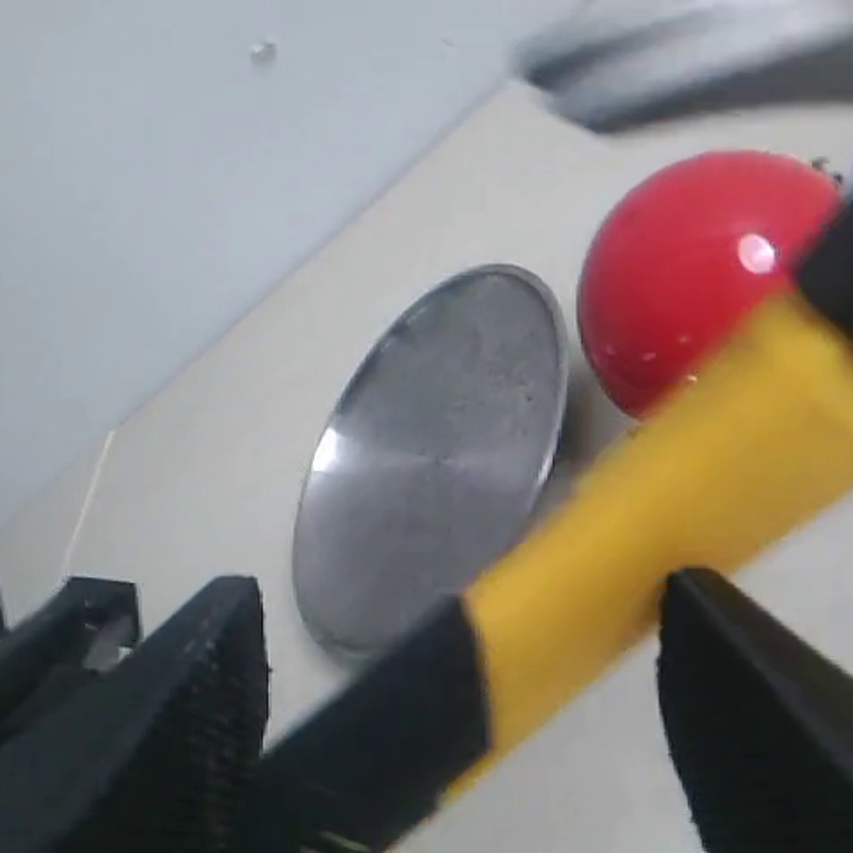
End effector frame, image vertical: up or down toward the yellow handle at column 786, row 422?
Up
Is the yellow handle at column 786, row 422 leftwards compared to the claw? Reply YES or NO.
NO
